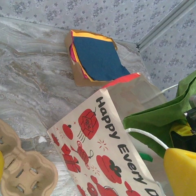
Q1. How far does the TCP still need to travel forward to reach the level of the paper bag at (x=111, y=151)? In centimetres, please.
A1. Close to 12.2 cm.

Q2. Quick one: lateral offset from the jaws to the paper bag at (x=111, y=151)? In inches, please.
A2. Estimate: 1.8 in to the right.

